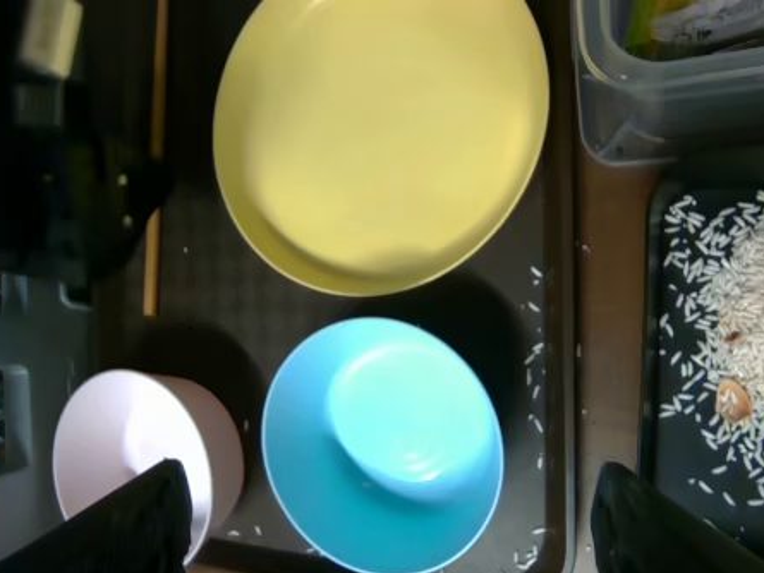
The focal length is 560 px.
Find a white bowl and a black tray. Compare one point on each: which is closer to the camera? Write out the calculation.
White bowl: at (143, 419), depth: about 34.6 cm
Black tray: at (716, 177), depth: about 24.3 cm
Depths: 24.3 < 34.6
Closer: black tray
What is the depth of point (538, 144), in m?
0.254
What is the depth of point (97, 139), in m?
0.250
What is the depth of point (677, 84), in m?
0.166
